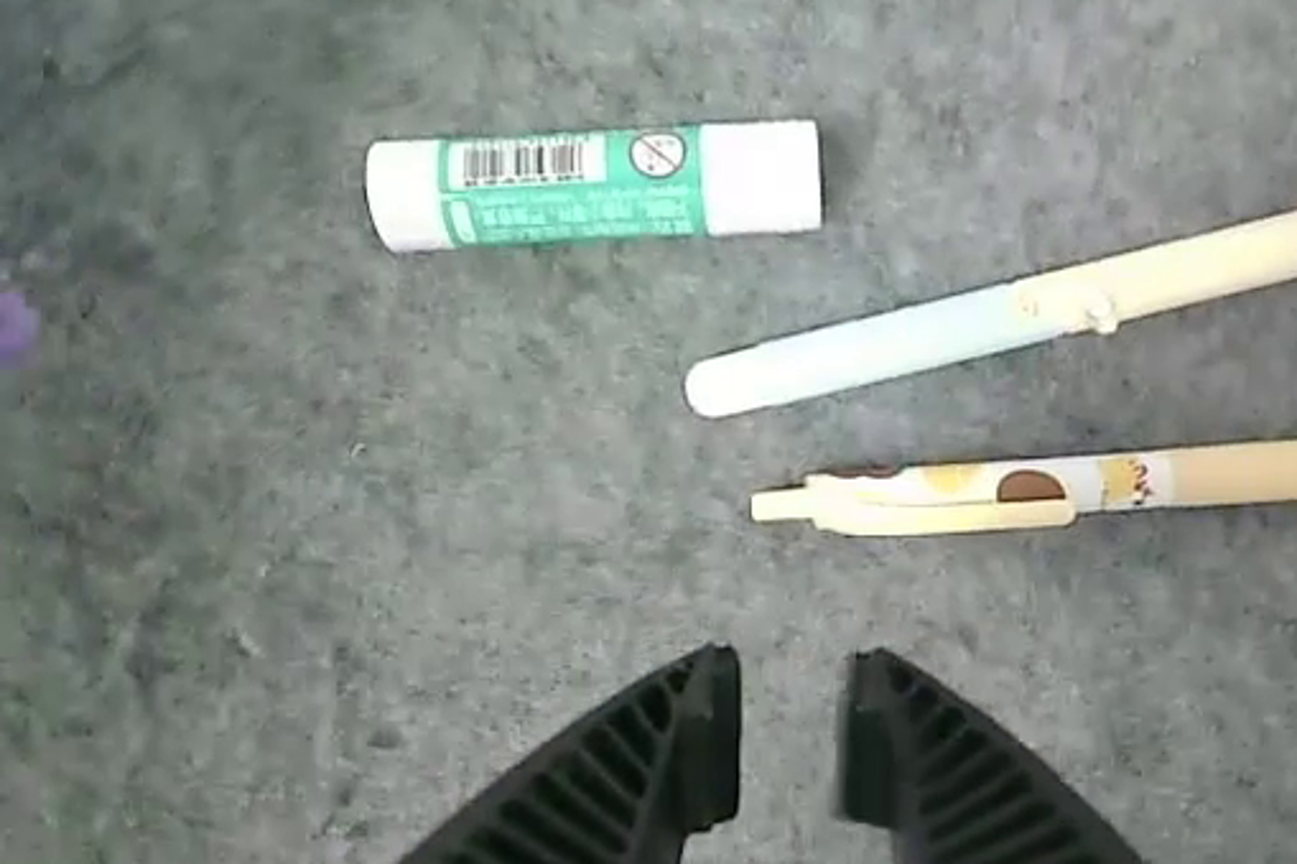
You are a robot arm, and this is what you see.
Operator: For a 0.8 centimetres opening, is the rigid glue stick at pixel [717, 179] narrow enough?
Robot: No
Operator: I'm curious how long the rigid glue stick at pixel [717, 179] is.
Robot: 8.4 centimetres
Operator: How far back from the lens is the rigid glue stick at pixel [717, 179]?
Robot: 21.4 centimetres
